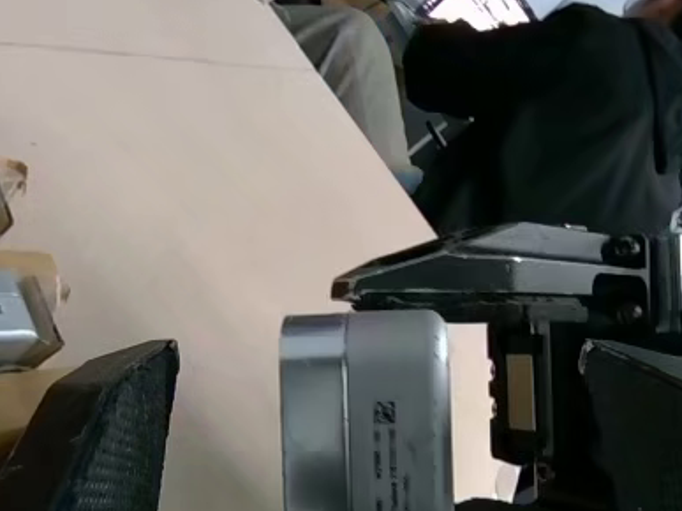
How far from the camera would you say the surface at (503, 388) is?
16.7 cm.
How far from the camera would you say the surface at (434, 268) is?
12.3 cm.
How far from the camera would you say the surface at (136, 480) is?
8.4 cm.
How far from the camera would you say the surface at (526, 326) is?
16.1 cm.
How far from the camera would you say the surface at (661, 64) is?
104.8 cm.
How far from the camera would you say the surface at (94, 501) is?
6.7 cm.
